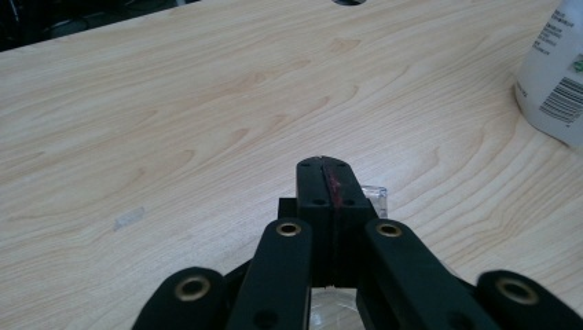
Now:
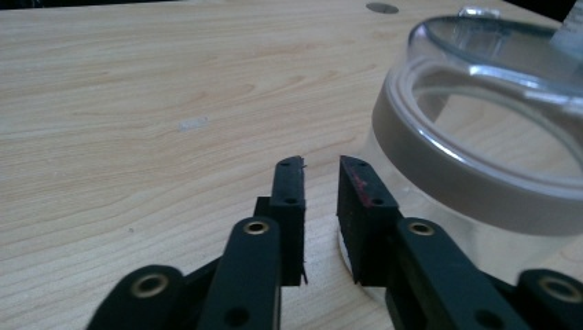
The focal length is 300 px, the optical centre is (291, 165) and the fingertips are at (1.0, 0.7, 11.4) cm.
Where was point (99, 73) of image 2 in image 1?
[34, 155]
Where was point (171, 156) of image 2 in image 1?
[108, 266]
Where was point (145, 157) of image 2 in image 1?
[81, 272]
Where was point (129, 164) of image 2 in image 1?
[66, 283]
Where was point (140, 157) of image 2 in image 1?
[77, 272]
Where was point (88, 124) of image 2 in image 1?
[25, 232]
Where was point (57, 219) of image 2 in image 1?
out of view
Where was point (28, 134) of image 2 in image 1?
out of view
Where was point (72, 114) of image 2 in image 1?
[8, 221]
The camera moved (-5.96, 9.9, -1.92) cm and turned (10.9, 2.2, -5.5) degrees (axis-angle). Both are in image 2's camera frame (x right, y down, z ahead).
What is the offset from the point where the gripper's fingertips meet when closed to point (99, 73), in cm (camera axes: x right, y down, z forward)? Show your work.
Match in image 1: (34, 155)
Lens distortion: small
With the camera's turn undone = (34, 155) rotated by (-10.9, -2.2, 5.5) degrees = (12, 187)
Parallax in y = 187 - 73 = 114 px
Pixels from centre = 187 - 165 = 22 px
Depth = (focal length · move down - pixels from centre · move ahead) / parallax = (300 · 9.9 - 22 · (-1.92)) / 114 = (2970 - (-42.24)) / 114 = 3012.24 / 114 = 26.4 cm
Right of the camera ≈ -17.1 cm
Down from the camera ≈ -8.2 cm
From the fingertips = (right, down, depth) - fingertips = (-17.1, -8.2, 26.4) - (1.0, 0.7, 11.4) = (-18.1, -8.9, 15.0) cm
Would closing now pinch that exact spot? no
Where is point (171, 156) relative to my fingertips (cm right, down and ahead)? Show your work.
Match in image 1: (108, 266)
Lens distortion: small
With the camera's turn undone = (108, 266) rotated by (-10.9, -2.2, 5.5) degrees = (63, 317)
Parallax in y = 317 - 156 = 161 px
Pixels from centre = 317 - 165 = 152 px
Depth = (focal length · move down - pixels from centre · move ahead) / parallax = (300 · 9.9 - 152 · (-1.92)) / 161 = (2970 - (-291.84)) / 161 = 3261.84 / 161 = 20.3 cm
Right of the camera = (x - centre x) · depth / focal length = (171 - 291) · 20.3 / 300 = -8.1 cm
Down from the camera = (y - centre y) · depth / focal length = (156 - 165) · 20.3 / 300 = -0.6 cm
From the fingertips = (right, down, depth) - fingertips = (-8.1, -0.6, 20.3) - (1.0, 0.7, 11.4) = (-9.1, -1.3, 8.9) cm
Would closing now pinch that exact spot? no
